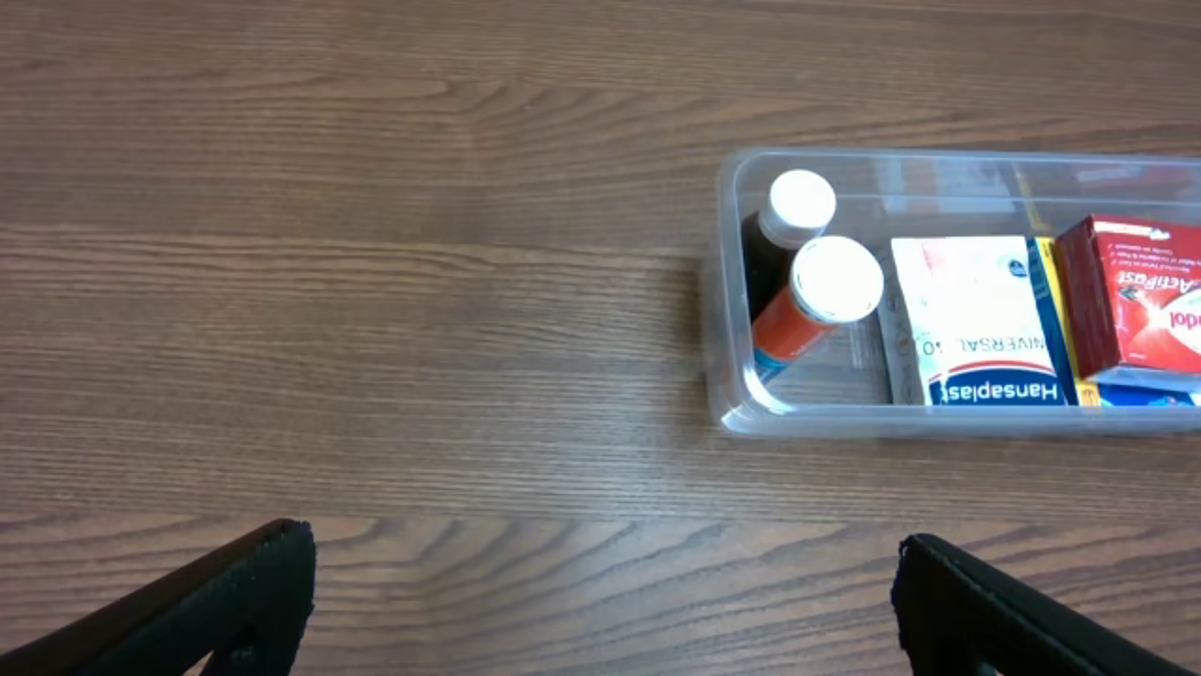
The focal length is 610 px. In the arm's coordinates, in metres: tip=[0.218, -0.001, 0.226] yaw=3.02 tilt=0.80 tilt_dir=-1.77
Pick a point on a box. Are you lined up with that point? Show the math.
Box: at (1128, 261)
Spot straight below the gripper: (564, 555)
Offset right in the image ≈ 0.291 m
Offset up in the image ≈ 0.146 m
Image right, in the arm's axes = (cos(yaw), sin(yaw)) = (cos(3.02), sin(3.02)) = (-0.993, 0.121)
Image up, in the arm's axes = (-sin(yaw), cos(yaw)) = (-0.121, -0.993)
Move = offset right × image right + offset up × image up = 0.291 × (-0.993, 0.121) + 0.146 × (-0.121, -0.993) = (-0.307, -0.110) m
New position = tip + move = (0.218, -0.001) + (-0.307, -0.110) = (-0.089, -0.111) m
Distance to move = √((-0.307)² + (-0.110)²) = 0.326 m
Lined up (within 0.02 m)? 0.326 ≥ 0.02, so no
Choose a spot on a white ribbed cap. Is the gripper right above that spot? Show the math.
White ribbed cap: at (802, 203)
Spot straight below the gripper: (564, 555)
Offset right in the image ≈ 0.095 m
Offset up in the image ≈ 0.143 m
Image right, in the arm's axes = (cos(yaw), sin(yaw)) = (cos(3.02), sin(3.02)) = (-0.993, 0.121)
Image up, in the arm's axes = (-sin(yaw), cos(yaw)) = (-0.121, -0.993)
Move = offset right × image right + offset up × image up = 0.095 × (-0.993, 0.121) + 0.143 × (-0.121, -0.993) = (-0.112, -0.131) m
New position = tip + move = (0.218, -0.001) + (-0.112, -0.131) = (0.106, -0.132) m
Distance to move = √((-0.112)² + (-0.131)²) = 0.172 m
Lined up (within 0.02 m)? 0.172 ≥ 0.02, so no
